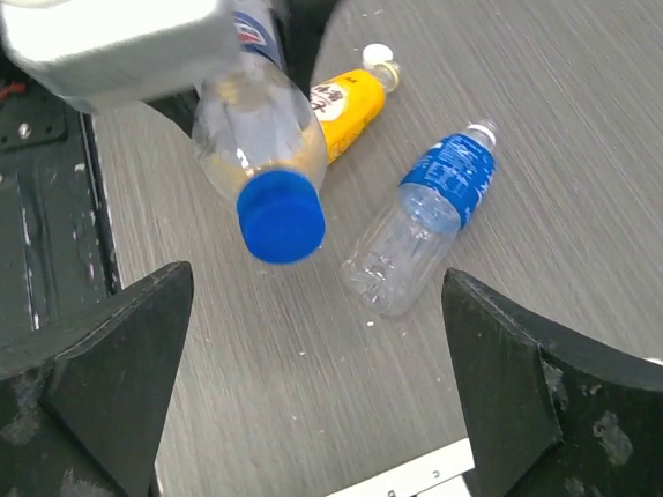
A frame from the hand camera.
Which is closer to the fingertips of the gripper in this image, the bottle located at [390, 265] or the blue cap located at [278, 205]?
=> the blue cap
With respect to the gripper's fingertips, which is closer: the white cap located at [377, 52] or the blue label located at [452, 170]?
=> the blue label
